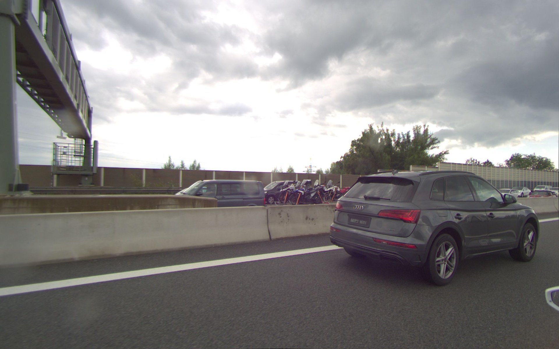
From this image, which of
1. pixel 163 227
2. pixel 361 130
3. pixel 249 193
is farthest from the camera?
pixel 361 130

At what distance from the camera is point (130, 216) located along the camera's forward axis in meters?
5.55

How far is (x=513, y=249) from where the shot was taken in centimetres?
634

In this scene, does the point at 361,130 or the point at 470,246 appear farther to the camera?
the point at 361,130

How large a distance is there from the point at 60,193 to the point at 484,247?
356 inches

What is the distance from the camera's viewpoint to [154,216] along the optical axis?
576 cm

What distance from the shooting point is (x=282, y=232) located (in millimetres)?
2854

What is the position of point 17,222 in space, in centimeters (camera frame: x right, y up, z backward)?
(-435, -73, -471)

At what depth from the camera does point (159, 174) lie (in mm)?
33324

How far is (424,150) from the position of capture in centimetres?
7848

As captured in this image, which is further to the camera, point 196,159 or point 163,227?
point 196,159

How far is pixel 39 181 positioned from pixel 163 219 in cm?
3067

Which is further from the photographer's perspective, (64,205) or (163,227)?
(64,205)

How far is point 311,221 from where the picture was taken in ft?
9.94

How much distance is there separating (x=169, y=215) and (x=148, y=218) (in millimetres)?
398

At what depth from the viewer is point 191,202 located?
7.62 meters

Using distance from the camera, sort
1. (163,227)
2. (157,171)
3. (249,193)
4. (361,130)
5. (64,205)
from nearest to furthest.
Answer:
(163,227)
(64,205)
(249,193)
(157,171)
(361,130)

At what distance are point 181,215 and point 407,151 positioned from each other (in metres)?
82.0

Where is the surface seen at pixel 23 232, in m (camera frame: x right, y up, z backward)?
(-4.27, -0.88, -4.74)

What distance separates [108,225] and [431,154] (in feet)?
267

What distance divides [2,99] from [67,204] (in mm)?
2598

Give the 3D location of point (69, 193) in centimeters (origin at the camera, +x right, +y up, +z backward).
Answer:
(-525, -41, -711)

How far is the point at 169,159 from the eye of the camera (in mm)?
50754
